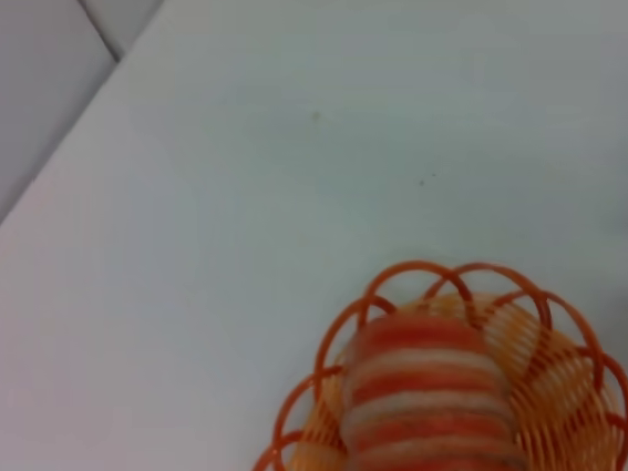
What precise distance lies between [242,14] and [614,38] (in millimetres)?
221

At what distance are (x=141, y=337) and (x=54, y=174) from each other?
13.1 cm

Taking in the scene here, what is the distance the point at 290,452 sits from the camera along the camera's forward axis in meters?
0.277

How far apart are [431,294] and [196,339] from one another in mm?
114

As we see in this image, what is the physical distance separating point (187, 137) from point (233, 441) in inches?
7.12

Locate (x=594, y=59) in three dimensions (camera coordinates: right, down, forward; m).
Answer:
(0.145, -0.091, 0.353)

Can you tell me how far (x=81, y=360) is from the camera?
33.4 cm

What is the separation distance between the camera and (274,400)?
11.85 inches

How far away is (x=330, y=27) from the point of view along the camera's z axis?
0.411 m

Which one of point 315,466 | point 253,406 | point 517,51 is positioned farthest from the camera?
point 517,51

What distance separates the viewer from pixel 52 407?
1.066 feet

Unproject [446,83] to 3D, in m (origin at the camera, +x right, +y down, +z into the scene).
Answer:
(0.072, -0.083, 0.368)

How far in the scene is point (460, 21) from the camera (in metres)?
0.388

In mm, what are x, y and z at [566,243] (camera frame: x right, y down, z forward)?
(113, 3, 306)

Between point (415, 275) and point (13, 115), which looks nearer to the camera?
point (415, 275)

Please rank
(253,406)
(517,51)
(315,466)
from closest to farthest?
1. (315,466)
2. (253,406)
3. (517,51)

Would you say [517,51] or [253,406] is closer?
[253,406]

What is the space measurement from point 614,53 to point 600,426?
20.4 centimetres

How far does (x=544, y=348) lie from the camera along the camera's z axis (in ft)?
0.850

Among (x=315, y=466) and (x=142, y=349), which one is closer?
(x=315, y=466)

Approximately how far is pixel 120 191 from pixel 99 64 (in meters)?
0.095

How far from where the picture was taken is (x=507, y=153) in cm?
33.7

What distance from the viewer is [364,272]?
32.3 cm
